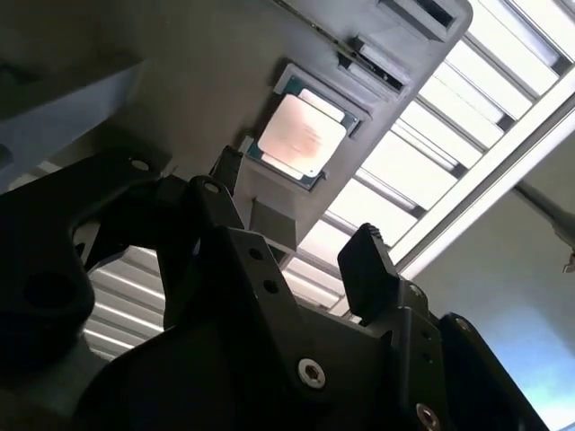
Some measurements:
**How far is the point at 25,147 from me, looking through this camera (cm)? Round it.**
11cm

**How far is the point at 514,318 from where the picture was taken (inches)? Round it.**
60in

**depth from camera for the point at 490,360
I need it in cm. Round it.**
10cm

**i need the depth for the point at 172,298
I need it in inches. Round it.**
4in

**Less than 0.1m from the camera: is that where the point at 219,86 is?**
no

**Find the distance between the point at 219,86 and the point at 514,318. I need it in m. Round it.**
1.74m

